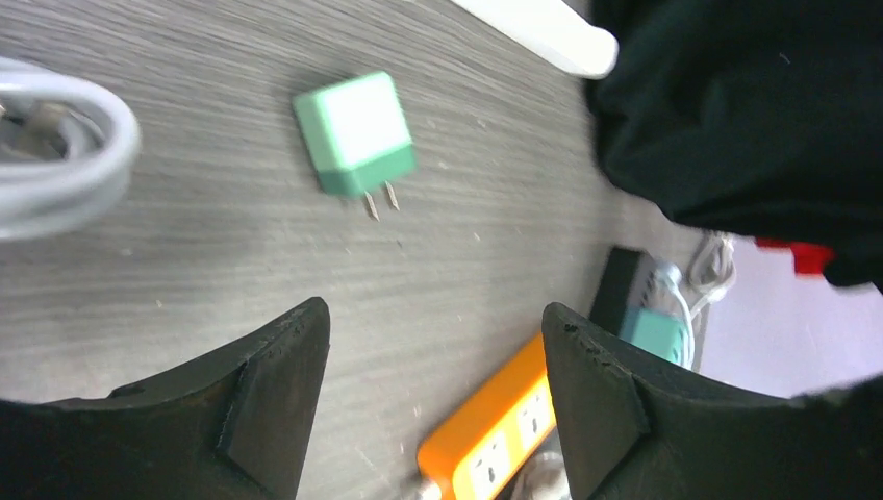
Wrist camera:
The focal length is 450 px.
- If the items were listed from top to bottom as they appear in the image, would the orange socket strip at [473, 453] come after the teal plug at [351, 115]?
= yes
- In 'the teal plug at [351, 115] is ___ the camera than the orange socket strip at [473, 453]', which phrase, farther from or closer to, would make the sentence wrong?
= farther from
